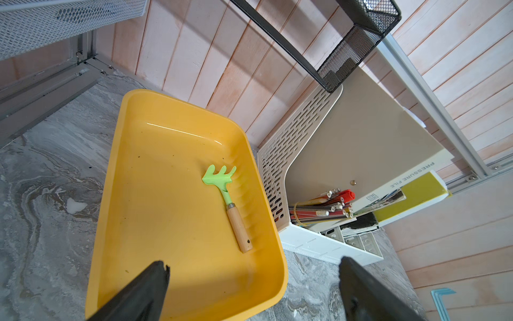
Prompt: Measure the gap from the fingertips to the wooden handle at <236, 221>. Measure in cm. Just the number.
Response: 25.3

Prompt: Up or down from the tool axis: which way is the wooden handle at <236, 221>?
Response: down

